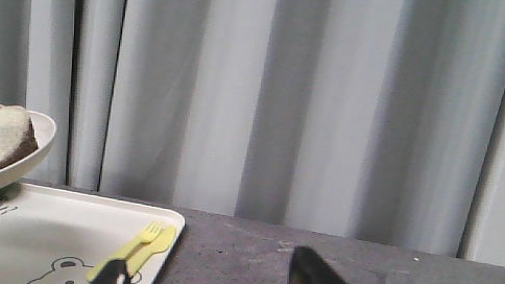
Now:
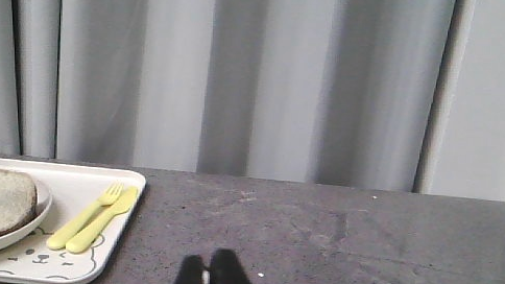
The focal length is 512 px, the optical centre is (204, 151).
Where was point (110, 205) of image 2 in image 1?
[149, 243]
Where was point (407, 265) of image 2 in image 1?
out of view
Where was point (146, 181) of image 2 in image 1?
[185, 221]
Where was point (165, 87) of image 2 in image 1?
[211, 130]
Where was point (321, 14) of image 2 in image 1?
[372, 71]
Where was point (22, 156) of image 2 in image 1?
[67, 186]
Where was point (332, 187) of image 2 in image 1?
[372, 244]
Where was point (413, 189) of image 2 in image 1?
[458, 254]
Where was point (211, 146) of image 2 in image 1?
[251, 192]
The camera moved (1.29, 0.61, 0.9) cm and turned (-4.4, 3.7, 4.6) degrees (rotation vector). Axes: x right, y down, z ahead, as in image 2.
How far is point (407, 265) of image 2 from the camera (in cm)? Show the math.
In image 1: out of view, so can't triangulate
Depth ≈ 57.3 cm
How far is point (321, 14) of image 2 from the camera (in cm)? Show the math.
In image 1: (372, 71)
Lens distortion: small
With the camera's turn undone = (372, 71) rotated by (4.4, -3.7, -4.6) degrees = (330, 20)
Shift in x = 330 - 321 = 9 px, too small to triangulate
Depth ≈ 69.9 cm
